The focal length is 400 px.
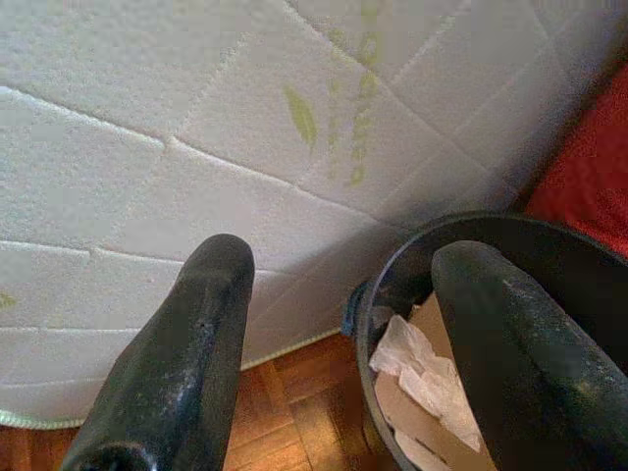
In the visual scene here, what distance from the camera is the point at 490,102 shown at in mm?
314

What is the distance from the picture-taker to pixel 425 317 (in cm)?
46.7

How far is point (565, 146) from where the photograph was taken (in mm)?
413

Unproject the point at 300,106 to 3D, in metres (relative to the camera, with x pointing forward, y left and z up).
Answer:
(0.245, 0.008, 0.080)

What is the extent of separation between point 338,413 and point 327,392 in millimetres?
30

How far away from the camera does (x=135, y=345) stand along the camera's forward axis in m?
0.064

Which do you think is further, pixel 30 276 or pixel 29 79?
pixel 30 276

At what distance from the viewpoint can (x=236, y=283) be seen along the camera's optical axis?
0.266 feet

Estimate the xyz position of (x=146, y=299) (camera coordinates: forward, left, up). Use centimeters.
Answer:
(34.5, 14.6, -5.7)

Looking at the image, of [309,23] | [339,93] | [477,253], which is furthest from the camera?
[339,93]

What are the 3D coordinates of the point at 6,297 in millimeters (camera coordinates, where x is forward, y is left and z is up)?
(278, 218, -45)

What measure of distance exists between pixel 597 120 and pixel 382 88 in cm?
25.4

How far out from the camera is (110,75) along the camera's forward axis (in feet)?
0.610

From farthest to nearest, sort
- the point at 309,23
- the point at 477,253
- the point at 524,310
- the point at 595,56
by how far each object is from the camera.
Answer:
1. the point at 595,56
2. the point at 309,23
3. the point at 477,253
4. the point at 524,310

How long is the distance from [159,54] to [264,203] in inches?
5.40

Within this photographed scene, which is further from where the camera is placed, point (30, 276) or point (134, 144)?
point (30, 276)

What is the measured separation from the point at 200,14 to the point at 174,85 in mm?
39

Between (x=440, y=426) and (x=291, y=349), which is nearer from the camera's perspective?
(x=440, y=426)

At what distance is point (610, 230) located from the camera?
0.375 meters

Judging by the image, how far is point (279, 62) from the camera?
215 mm

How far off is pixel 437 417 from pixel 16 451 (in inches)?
20.17

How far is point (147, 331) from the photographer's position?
6.6 centimetres

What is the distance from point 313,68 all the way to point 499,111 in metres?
0.188
